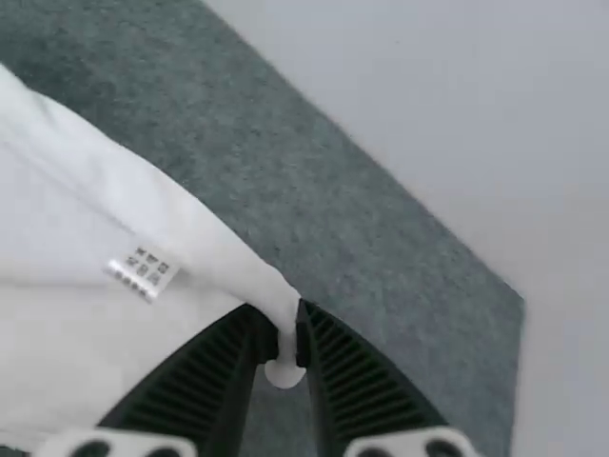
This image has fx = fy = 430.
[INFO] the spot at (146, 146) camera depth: 14.8 inches
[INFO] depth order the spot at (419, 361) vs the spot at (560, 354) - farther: The spot at (560, 354)
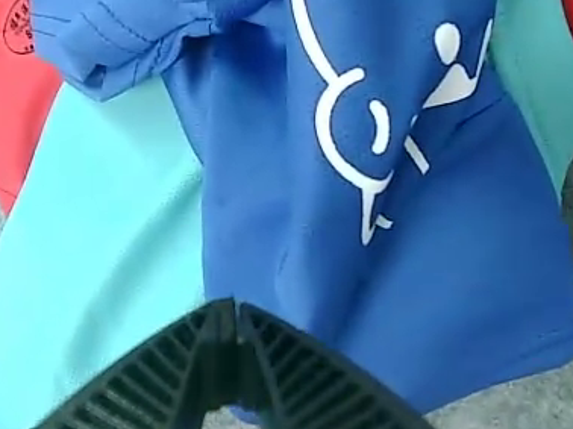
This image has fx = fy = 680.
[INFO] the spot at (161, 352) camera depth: 4.4 inches
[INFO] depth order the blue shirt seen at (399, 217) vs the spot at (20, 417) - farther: The spot at (20, 417)
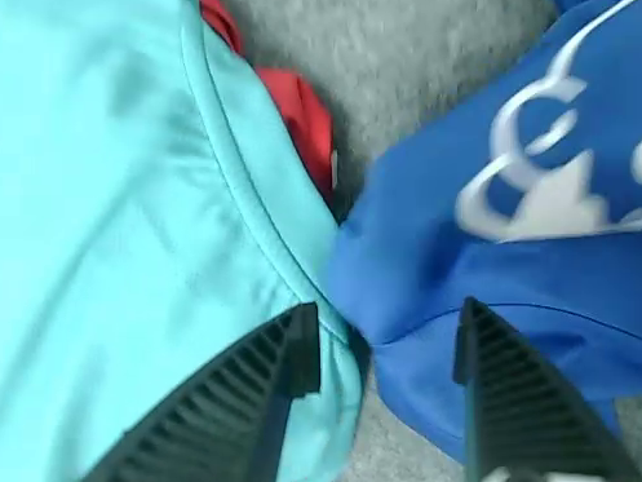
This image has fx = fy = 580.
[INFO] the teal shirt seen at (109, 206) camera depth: 7.7 inches
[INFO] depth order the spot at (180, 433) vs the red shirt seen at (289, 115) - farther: The red shirt seen at (289, 115)
